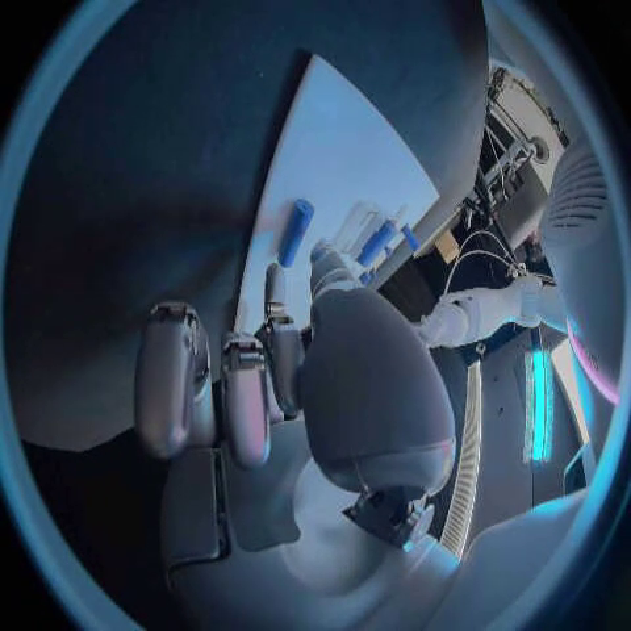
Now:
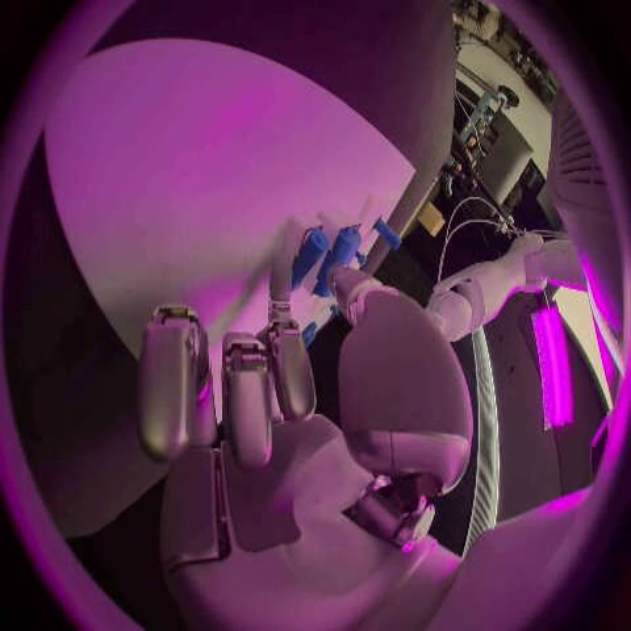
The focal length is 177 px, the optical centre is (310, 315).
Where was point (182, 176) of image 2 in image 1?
[334, 153]
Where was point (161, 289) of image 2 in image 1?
[291, 207]
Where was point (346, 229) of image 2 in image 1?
[388, 221]
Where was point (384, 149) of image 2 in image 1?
[420, 175]
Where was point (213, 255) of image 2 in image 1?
[322, 203]
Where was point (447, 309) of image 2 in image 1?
[447, 318]
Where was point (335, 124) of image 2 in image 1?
[398, 155]
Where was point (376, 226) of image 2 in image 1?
[403, 230]
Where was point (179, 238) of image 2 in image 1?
[316, 183]
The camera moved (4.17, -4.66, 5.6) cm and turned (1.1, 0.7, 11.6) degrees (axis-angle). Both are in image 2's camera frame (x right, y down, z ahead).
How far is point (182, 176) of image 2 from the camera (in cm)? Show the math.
In image 1: (334, 153)
Lens distortion: too large to triangulate
Estimated depth ≈ 4.5 cm
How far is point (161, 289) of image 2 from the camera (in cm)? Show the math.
In image 1: (291, 207)
Lens distortion: too large to triangulate
Estimated depth ≈ 6.4 cm
